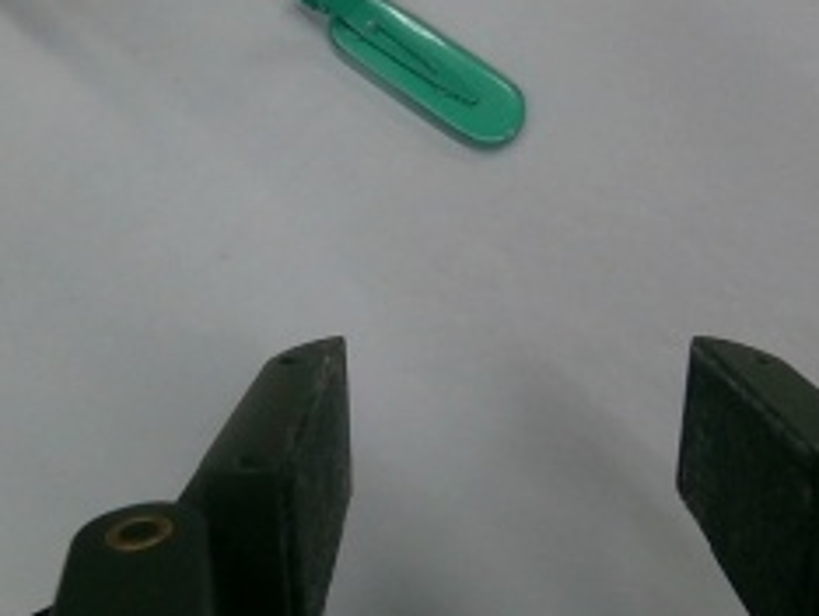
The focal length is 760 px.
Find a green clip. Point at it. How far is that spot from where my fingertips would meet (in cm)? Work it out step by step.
Where the fingertips would meet: at (517, 400), depth ≈ 11.2 cm
Green clip: at (411, 64), depth ≈ 15.1 cm
Ahead = object depth - fingertip depth = 15.1 - 11.2 = 3.9 cm
Right of the fingertips ≈ -1.8 cm
Down from the fingertips ≈ -6.4 cm
Distance = √(ahead² + right² + down²) = √(3.9² + (-1.8)² + (-6.4)²) = 7.7 cm
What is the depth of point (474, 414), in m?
0.144
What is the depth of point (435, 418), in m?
0.144
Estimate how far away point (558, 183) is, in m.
0.150
